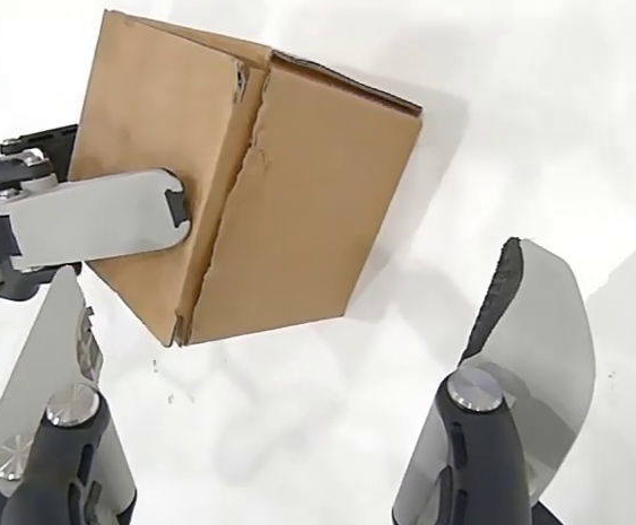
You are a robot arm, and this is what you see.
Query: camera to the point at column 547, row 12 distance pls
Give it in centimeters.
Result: 16 centimeters
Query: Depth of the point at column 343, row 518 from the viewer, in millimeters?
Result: 220 millimeters
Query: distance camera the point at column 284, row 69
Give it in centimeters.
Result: 14 centimeters
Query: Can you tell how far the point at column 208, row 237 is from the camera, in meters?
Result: 0.15 meters
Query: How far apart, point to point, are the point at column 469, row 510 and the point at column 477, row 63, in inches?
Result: 6 inches
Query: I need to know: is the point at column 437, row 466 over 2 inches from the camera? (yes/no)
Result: yes
